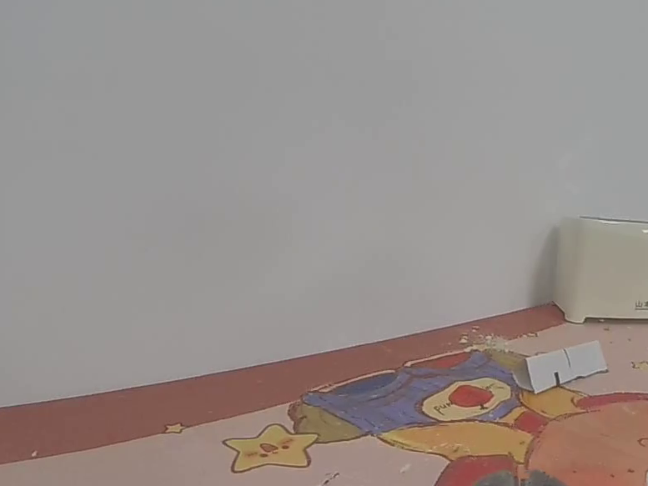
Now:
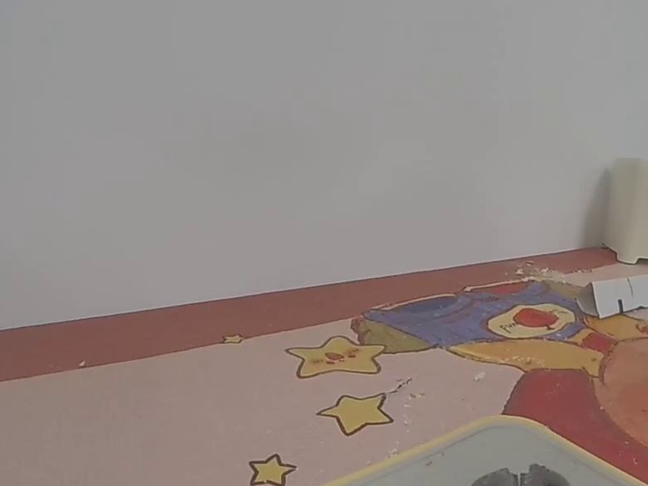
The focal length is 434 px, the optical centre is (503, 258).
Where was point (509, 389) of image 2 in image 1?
[433, 482]
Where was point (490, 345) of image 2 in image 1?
[421, 431]
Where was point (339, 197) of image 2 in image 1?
[279, 277]
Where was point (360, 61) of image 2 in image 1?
[297, 141]
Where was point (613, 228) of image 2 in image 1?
[561, 286]
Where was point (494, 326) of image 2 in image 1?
[428, 408]
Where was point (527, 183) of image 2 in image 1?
[471, 249]
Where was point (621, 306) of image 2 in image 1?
[558, 378]
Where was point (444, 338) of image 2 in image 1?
[376, 424]
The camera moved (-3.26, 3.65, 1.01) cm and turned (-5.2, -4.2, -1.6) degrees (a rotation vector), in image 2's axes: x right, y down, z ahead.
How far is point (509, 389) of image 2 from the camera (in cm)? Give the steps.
Same point in image 1: (433, 482)
Lens distortion: too large to triangulate
Depth by eye ≈ 25.9 cm
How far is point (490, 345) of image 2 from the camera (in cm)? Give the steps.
Same point in image 1: (421, 431)
Lens distortion: too large to triangulate
Depth by eye ≈ 32.1 cm
